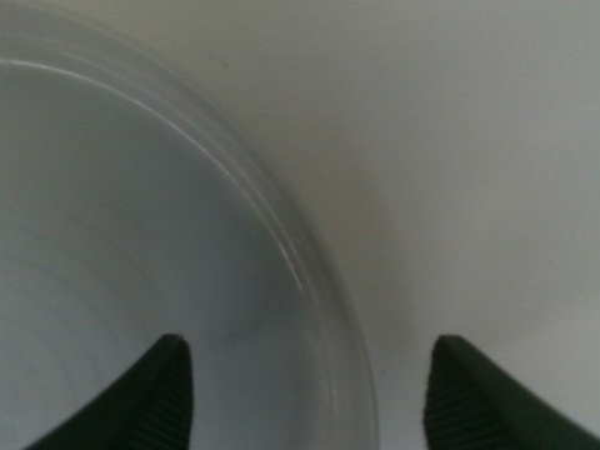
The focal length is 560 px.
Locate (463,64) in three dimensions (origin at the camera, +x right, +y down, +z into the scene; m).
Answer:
(0.039, -0.039, 0.138)

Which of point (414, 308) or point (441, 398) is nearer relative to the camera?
point (441, 398)

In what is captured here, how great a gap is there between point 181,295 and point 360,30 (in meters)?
0.080

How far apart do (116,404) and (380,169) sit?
84mm

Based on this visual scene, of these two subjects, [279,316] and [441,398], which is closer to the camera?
[441,398]

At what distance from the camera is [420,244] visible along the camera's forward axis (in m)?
0.142

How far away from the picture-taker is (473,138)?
0.456 feet

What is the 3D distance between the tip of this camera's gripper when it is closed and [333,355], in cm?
2.7

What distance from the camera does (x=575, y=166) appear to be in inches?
5.43

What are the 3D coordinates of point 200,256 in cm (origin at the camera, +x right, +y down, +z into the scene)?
(-2.6, 0.8, 14.5)

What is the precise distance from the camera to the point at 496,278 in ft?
0.463

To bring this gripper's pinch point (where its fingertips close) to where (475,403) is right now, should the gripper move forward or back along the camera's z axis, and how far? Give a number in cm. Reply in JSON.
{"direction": "back", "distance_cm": 2.6}

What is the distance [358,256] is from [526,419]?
0.065 m

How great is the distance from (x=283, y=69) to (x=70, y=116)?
5.6cm

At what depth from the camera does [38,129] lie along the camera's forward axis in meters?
0.145

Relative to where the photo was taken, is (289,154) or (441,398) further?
(289,154)

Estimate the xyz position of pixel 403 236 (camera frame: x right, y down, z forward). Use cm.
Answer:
(2.6, 0.3, 14.2)

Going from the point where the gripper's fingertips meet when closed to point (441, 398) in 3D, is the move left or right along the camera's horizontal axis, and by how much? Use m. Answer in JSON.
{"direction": "right", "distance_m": 0.025}

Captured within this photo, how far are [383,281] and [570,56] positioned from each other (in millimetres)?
69

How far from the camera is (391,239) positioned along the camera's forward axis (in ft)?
0.466

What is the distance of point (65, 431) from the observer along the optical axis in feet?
0.256

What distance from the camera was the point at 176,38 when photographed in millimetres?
141

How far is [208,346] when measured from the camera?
0.147 metres

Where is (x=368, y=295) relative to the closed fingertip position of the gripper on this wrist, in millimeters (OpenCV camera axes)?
(15, -13, 25)

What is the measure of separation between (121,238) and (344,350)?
2.53 inches
